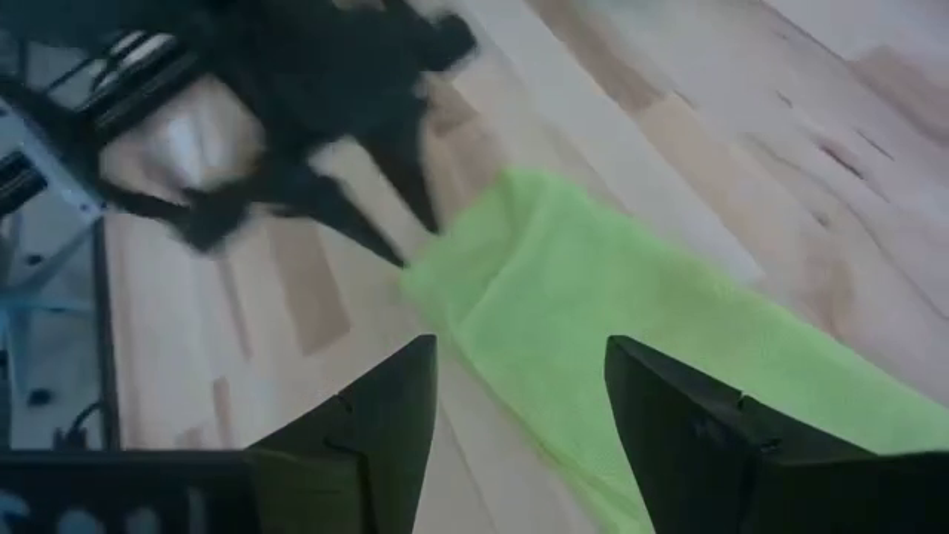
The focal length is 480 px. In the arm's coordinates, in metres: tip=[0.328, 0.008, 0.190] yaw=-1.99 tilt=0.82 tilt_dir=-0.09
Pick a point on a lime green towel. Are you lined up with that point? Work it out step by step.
Lime green towel: at (549, 275)
Going straight down, the gripper lands at: (605, 430)
Error right in the picture ≈ -0.028 m
Error up in the picture ≈ 0.104 m
Picture right, in the arm's axes = (cos(yaw), sin(yaw)) = (cos(-1.99), sin(-1.99)) = (-0.407, -0.913)
Picture up, in the arm's axes = (-sin(yaw), cos(yaw)) = (0.913, -0.407)
Move = error right × picture right + error up × picture up = -0.028 × (-0.407, -0.913) + 0.104 × (0.913, -0.407) = (0.106, -0.017) m
Target = tip + move = (0.328, 0.008) + (0.106, -0.017) = (0.434, -0.009) m
Distance to move = √(0.106² + (-0.017)²) = 0.107 m
Lined up (within 0.02 m)? 0.107 ≥ 0.02, so no
